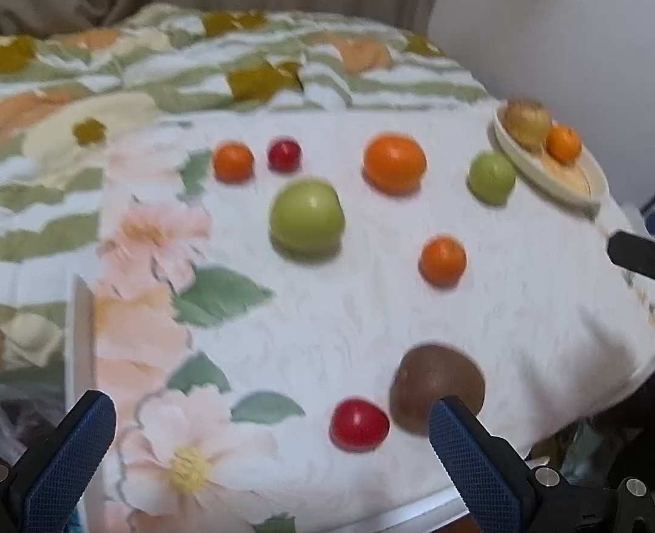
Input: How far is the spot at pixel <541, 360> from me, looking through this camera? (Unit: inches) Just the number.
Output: 10.5
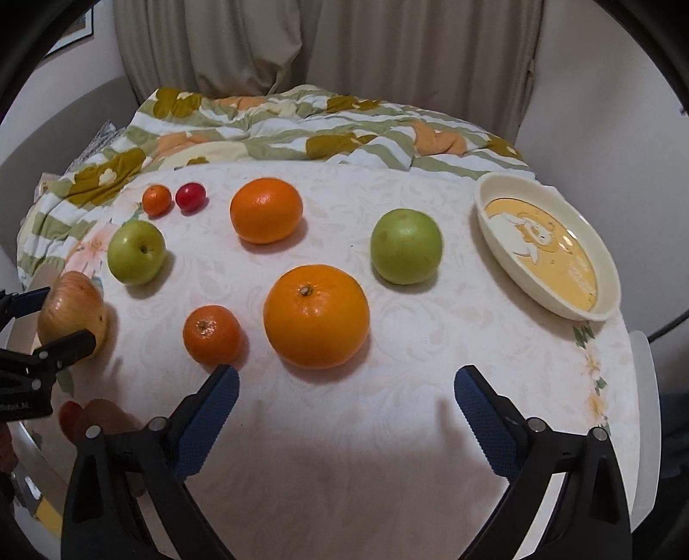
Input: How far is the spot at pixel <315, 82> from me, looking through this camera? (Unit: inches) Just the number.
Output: 39.2
